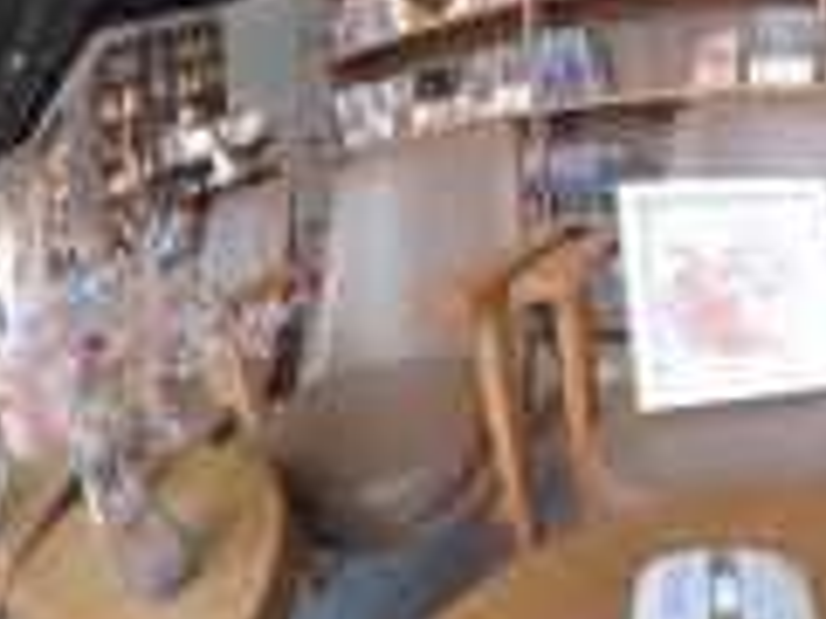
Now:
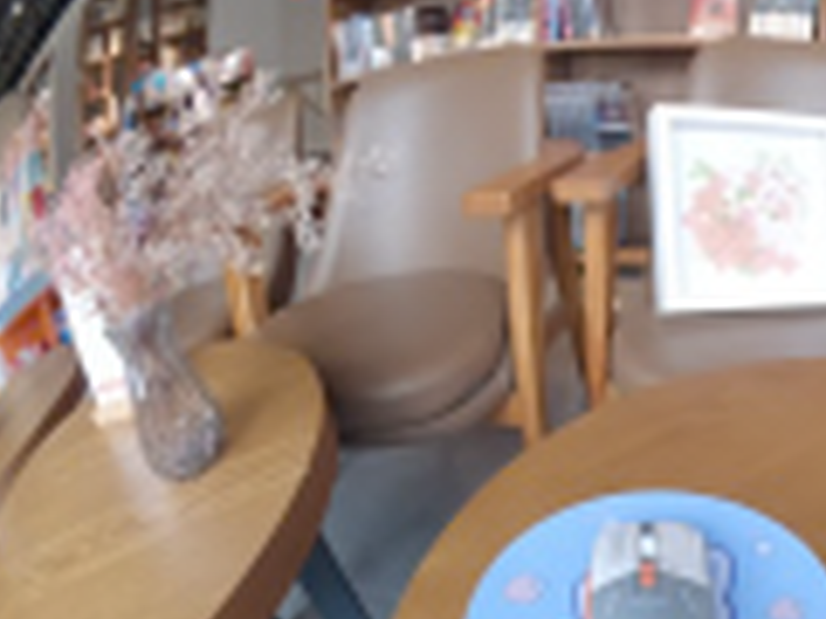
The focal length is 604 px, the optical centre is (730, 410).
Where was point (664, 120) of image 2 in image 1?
[632, 200]
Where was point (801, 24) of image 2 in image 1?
[802, 67]
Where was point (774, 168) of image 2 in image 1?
[757, 241]
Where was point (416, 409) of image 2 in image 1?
[395, 516]
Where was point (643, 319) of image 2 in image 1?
[624, 416]
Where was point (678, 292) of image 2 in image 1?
[657, 386]
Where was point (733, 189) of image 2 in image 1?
[712, 268]
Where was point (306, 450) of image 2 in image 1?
[260, 585]
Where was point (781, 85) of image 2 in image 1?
[765, 146]
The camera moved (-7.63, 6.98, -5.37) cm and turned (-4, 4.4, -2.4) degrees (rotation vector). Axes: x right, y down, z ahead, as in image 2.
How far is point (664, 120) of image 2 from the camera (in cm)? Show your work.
Same point in image 1: (632, 200)
Lens distortion: too large to triangulate
Estimated depth ≈ 74.3 cm
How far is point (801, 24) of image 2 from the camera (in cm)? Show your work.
Same point in image 1: (802, 67)
Lens distortion: too large to triangulate
Estimated depth ≈ 151.2 cm
